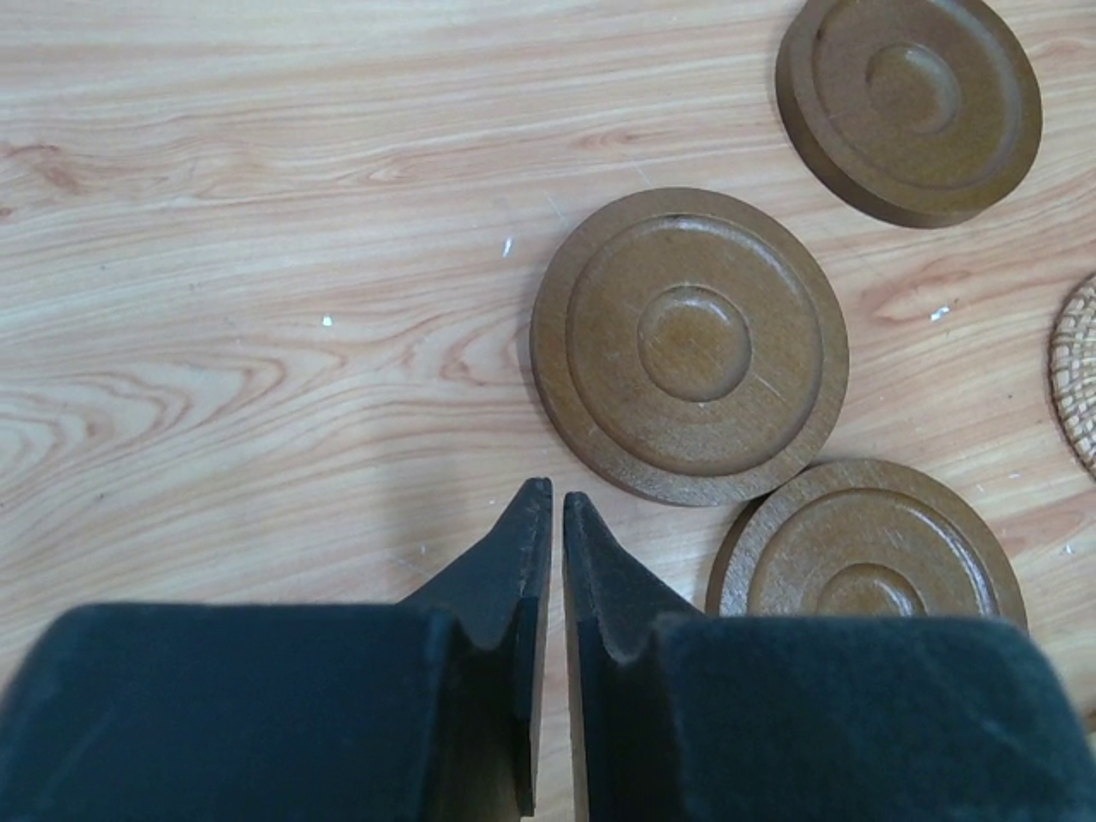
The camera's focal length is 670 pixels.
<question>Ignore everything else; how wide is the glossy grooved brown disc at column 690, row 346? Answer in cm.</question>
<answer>11.0 cm</answer>
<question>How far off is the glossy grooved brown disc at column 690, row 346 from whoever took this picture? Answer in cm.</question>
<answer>22.8 cm</answer>
